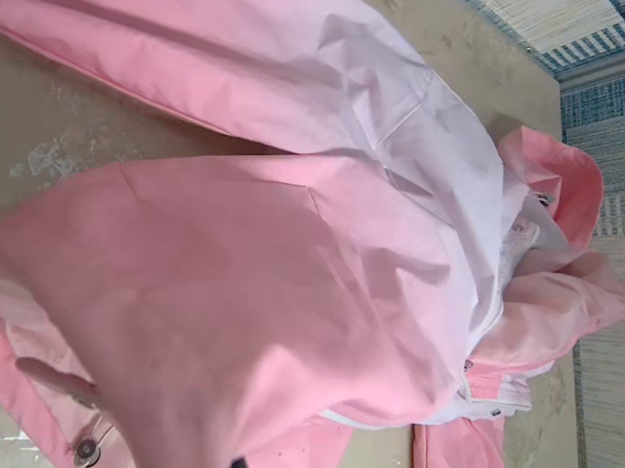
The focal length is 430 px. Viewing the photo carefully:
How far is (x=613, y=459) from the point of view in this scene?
0.84 metres

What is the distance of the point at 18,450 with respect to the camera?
230mm

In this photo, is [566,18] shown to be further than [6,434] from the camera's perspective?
Yes

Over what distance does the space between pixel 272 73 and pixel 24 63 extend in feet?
0.61

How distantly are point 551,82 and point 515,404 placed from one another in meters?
0.56

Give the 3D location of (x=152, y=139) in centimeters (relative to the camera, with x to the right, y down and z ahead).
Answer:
(-12.2, -6.7, 30.9)

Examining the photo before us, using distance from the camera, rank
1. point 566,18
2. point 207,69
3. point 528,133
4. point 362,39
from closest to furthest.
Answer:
point 207,69 → point 362,39 → point 528,133 → point 566,18

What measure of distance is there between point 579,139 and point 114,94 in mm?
910

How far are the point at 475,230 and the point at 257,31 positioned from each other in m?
0.26

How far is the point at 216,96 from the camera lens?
1.007 feet

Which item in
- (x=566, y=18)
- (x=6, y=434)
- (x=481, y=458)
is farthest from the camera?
(x=566, y=18)

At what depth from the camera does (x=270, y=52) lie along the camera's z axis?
14.18 inches

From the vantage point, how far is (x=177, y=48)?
0.28 m

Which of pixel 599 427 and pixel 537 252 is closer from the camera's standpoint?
pixel 537 252

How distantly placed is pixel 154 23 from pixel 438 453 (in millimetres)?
493

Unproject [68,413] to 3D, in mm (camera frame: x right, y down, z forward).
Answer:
(-150, 104, 240)

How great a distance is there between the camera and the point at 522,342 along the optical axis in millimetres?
498

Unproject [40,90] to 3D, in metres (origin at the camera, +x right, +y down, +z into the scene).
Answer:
(-0.180, -0.091, 0.253)

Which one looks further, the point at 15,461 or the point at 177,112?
the point at 177,112

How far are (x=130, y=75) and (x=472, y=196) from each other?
0.32m

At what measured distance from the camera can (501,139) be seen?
713mm

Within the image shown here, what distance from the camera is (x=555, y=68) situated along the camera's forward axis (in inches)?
36.78

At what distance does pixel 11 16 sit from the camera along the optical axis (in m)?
0.23
